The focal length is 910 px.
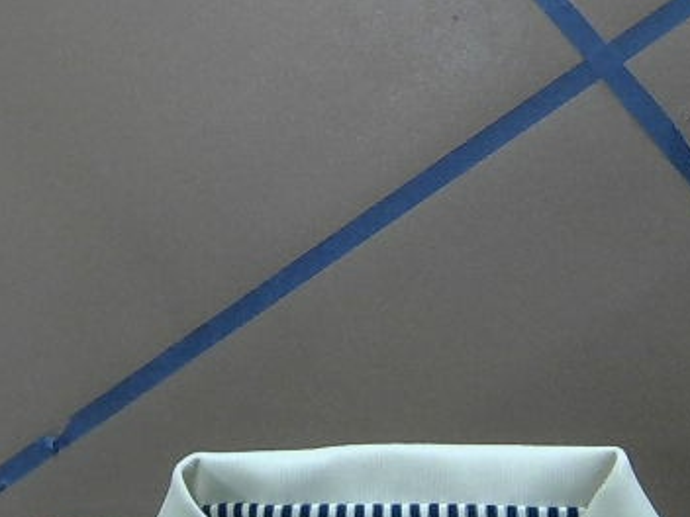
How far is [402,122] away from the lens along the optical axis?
0.36m

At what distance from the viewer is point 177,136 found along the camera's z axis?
1.275 ft

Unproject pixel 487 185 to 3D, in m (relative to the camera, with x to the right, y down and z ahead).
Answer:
(0.054, -0.028, 0.349)

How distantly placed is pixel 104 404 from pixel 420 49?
194 mm

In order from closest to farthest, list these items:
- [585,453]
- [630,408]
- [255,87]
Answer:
[585,453]
[630,408]
[255,87]

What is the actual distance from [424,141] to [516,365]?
3.71 inches

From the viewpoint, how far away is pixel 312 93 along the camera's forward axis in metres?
0.38

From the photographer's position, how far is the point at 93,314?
1.247 feet

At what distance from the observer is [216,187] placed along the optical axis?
379mm

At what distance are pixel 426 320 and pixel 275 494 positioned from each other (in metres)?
0.08

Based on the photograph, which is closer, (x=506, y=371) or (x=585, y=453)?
(x=585, y=453)

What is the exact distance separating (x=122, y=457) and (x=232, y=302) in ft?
0.25

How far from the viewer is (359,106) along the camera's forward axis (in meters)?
0.37

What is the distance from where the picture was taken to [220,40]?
0.39 meters

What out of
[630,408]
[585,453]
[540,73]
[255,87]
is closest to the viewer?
[585,453]

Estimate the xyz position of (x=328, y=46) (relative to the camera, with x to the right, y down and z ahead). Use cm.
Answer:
(-0.7, -9.0, 38.0)

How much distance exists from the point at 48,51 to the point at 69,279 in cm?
11.2

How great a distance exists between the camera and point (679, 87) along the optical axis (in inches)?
13.28

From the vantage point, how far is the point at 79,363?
0.38 m

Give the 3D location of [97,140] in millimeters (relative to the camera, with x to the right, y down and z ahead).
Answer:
(-111, -53, 399)

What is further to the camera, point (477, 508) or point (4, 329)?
point (4, 329)

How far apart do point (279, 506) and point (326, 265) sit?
93 mm
